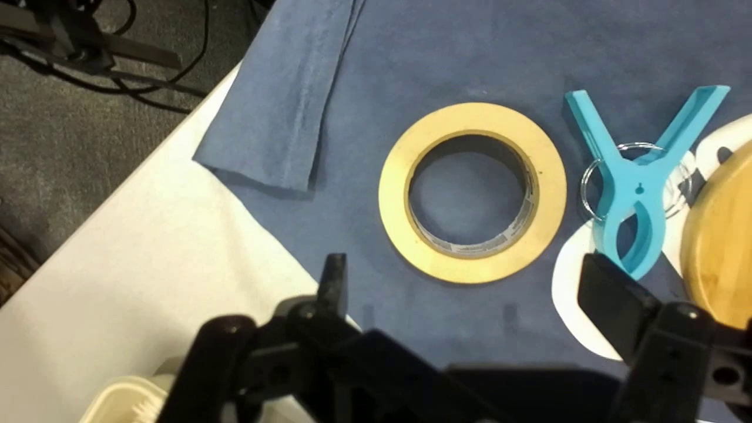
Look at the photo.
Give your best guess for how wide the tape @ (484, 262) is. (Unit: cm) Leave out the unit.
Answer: 12.0
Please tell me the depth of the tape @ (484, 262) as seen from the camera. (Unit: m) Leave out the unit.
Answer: 0.294
